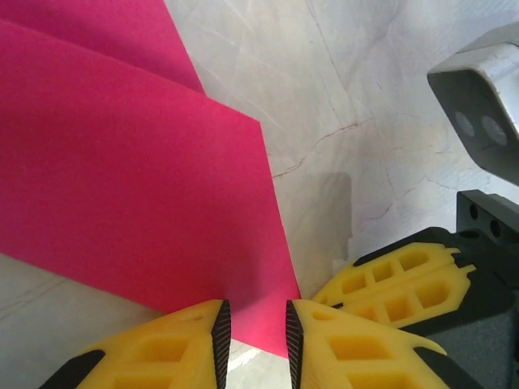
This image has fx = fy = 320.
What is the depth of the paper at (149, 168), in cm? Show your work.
Actual span: about 5.1 cm
Opposite edges: (105, 290), (180, 85)
Apparent span = sqrt((180 - 105)^2 + (290 - 85)^2) = 218 px
Distance from the camera = focal length * actual span / apparent span = 320 * 5.1 / 218 = 7.5 cm
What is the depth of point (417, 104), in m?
0.165
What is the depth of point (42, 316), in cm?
6.6
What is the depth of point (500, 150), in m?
0.095
